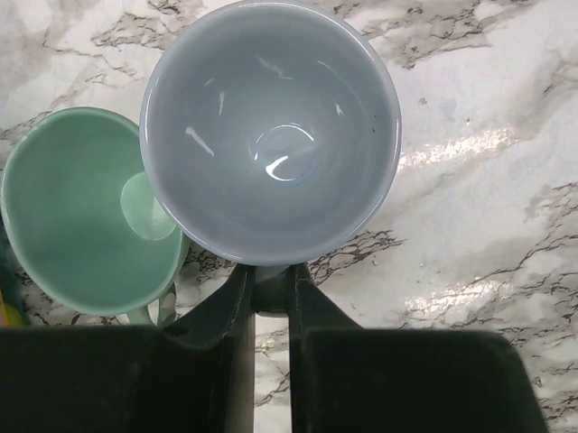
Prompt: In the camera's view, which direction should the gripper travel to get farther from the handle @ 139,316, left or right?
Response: Right

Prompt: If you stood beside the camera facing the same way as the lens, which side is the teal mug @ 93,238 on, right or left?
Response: Left

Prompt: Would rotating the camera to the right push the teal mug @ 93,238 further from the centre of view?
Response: Yes

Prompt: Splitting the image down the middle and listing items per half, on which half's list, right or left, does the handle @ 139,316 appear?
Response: Left

